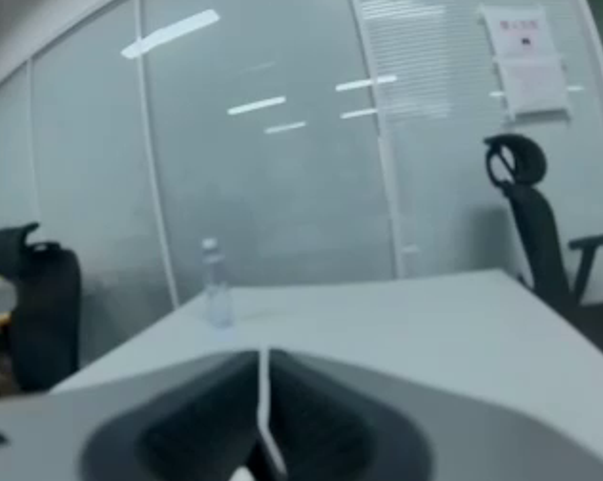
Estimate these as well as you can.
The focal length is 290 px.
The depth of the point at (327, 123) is 1.101 meters.
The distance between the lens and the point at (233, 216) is 1.251 meters.
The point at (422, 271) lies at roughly 1.152 meters from the camera.
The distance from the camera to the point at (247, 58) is 1.099 meters.
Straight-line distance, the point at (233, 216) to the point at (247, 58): 0.719 meters.
